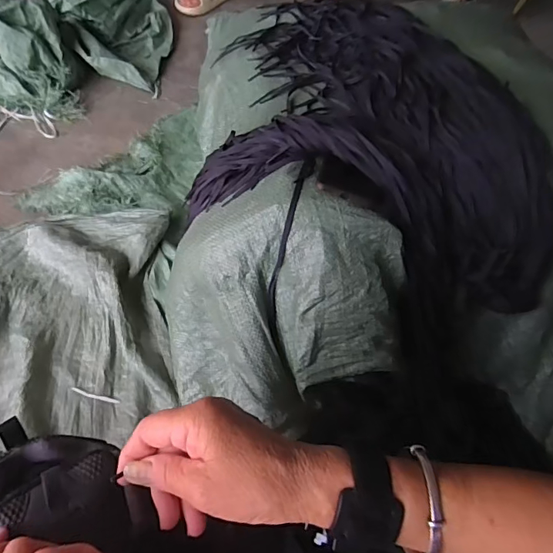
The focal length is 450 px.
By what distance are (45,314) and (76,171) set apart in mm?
348

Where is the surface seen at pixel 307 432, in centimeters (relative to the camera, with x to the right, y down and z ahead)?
(4.1, 21.0, 61.5)

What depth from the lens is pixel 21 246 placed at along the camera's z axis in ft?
2.973

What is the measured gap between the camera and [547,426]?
83.6 centimetres

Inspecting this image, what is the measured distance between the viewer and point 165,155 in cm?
109.6

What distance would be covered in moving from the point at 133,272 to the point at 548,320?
2.526ft

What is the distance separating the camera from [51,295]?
2.857 ft

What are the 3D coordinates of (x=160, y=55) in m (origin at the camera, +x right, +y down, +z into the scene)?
(-0.357, -0.680, 1.316)

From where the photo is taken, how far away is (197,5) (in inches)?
57.00

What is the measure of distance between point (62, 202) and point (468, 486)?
969mm

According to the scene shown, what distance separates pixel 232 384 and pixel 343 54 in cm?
60.4

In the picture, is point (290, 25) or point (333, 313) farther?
point (290, 25)

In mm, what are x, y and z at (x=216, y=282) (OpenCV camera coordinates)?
(-86, 8, 623)

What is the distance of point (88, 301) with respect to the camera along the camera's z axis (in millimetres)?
864

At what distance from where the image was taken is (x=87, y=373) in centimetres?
79.6

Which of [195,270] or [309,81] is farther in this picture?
[309,81]

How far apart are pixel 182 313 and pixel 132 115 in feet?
2.447

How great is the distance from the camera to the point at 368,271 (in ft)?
1.940

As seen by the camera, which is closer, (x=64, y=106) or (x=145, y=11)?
(x=64, y=106)

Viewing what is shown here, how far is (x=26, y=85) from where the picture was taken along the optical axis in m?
1.128

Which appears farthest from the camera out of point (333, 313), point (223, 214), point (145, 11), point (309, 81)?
point (145, 11)

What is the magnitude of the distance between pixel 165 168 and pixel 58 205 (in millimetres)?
265

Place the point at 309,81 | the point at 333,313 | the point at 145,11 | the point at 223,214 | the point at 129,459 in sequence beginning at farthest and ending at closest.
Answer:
the point at 145,11 → the point at 309,81 → the point at 223,214 → the point at 333,313 → the point at 129,459
